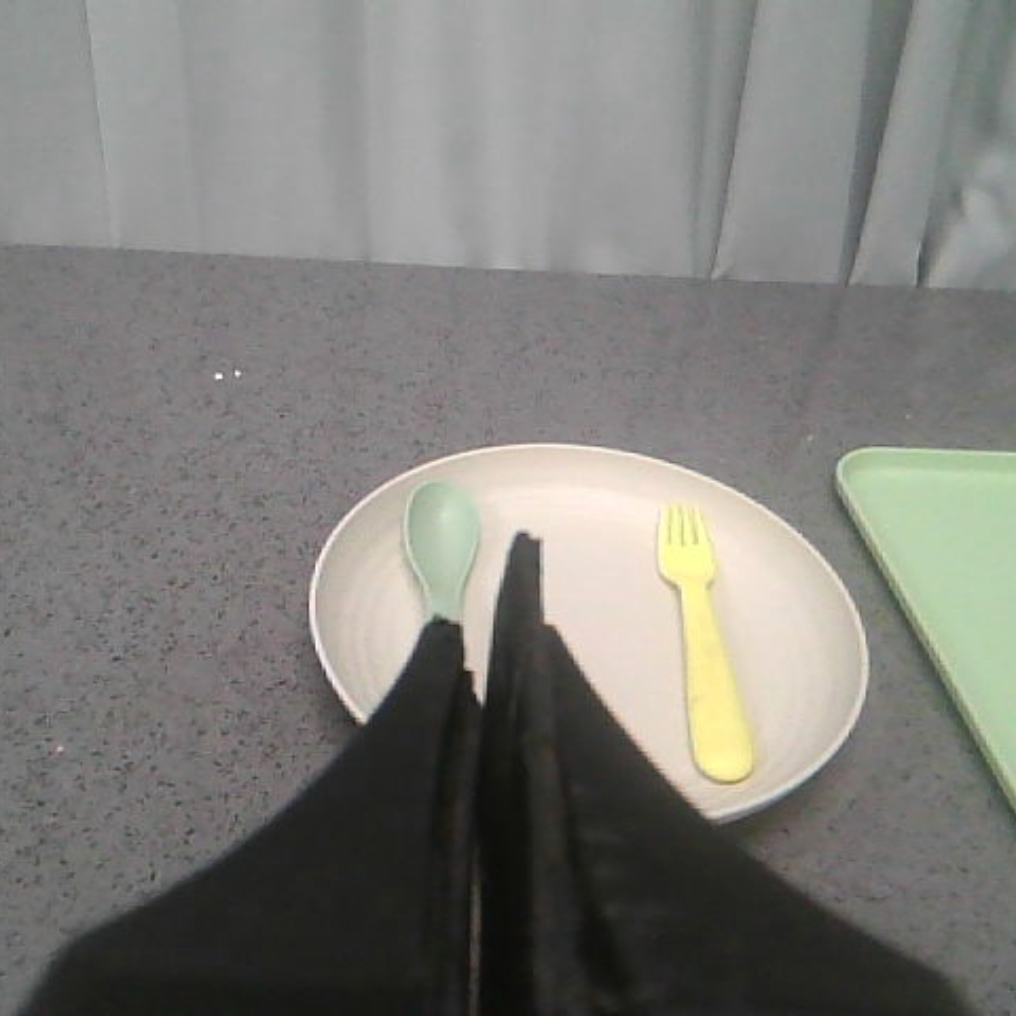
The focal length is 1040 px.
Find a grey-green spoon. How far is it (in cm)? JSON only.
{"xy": [441, 509], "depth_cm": 47.8}
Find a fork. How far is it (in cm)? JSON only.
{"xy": [722, 741], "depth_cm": 38.8}
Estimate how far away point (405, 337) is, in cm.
66.8
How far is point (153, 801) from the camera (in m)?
0.364
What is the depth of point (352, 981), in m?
0.055
